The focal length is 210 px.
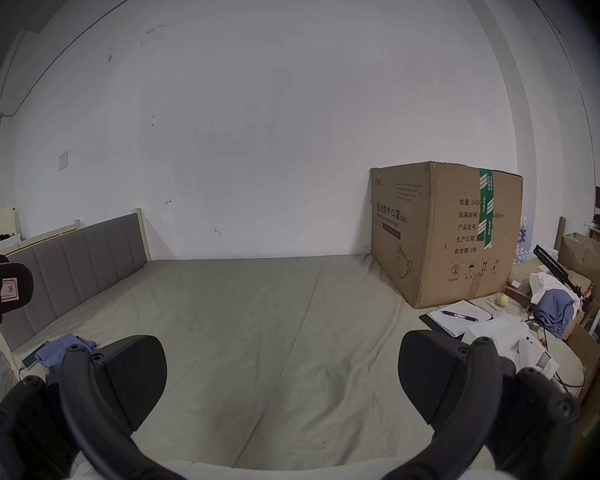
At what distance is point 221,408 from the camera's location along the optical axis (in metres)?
0.326

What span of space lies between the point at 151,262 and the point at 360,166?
1.489 metres

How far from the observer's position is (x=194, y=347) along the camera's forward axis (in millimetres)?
499

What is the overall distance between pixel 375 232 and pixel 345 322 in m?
0.653

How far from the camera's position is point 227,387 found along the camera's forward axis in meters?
0.383

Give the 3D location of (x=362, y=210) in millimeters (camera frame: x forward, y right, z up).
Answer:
(1182, 364, 169)

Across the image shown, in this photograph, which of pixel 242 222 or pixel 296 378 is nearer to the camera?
pixel 296 378

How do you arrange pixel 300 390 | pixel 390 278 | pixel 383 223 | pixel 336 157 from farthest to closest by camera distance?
pixel 336 157 → pixel 383 223 → pixel 390 278 → pixel 300 390

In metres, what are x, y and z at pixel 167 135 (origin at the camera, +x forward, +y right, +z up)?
(1.044, -0.828, 0.668)

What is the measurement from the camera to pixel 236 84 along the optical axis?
3.187 feet

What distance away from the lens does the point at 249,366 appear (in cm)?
45.4

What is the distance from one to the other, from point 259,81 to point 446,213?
115.9 centimetres

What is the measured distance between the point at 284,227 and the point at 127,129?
134.8cm

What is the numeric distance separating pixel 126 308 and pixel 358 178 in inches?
52.19

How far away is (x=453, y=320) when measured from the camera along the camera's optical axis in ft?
1.739

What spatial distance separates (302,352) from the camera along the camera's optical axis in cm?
50.6

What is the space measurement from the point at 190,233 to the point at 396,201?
3.880 ft

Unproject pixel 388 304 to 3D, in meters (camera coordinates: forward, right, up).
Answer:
(0.699, 0.325, -0.231)

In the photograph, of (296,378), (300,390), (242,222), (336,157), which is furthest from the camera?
(242,222)

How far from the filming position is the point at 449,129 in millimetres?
1005

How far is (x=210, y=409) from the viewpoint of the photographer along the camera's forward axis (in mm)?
320

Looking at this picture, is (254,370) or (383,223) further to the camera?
(383,223)
